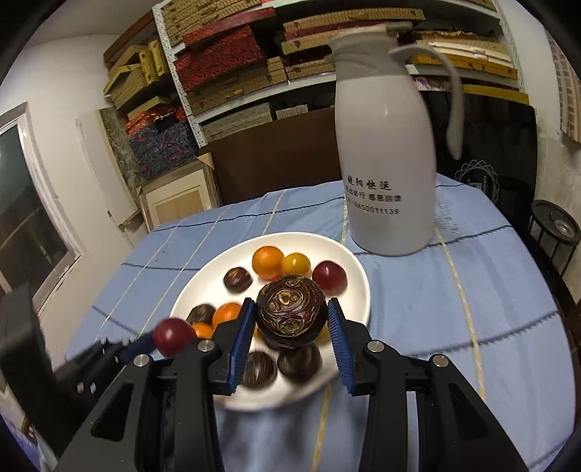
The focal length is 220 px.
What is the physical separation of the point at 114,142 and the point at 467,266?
71.30 inches

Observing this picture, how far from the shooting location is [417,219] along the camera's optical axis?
0.833ft

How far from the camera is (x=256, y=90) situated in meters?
0.862

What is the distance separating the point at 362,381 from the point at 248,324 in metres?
0.057

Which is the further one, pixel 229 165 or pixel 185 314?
pixel 229 165

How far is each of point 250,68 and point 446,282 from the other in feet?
3.621

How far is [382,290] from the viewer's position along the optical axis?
0.833 feet

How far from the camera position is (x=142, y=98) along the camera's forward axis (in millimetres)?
1020

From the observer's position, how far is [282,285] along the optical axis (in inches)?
4.67

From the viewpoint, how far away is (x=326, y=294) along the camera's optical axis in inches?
9.99

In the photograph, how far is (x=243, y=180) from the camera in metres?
1.116

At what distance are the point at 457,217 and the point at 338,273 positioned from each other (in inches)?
9.66

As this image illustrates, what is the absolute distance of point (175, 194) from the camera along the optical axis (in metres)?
1.180

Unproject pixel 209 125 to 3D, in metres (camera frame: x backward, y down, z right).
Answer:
(-1.029, -0.666, -0.447)

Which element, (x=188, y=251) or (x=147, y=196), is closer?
(x=188, y=251)

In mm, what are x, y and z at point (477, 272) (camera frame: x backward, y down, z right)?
(-213, 32, 239)

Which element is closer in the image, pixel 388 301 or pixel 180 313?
pixel 388 301
